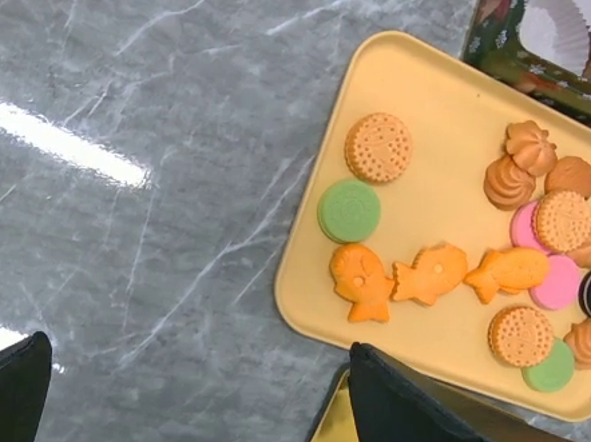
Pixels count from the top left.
(1) Would the pink disc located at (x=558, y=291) sit on the left once the photo is rotated through 180 degrees?
Solution: Yes
(2) If you packed items into a bag while scanning the picture left to right, would the tan cookie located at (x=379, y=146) go in after the pink disc?
Solution: No
(3) Which side of the photo, top or bottom, should a crop start from so that the tan cookie disappears before the pink disc?
Solution: Top
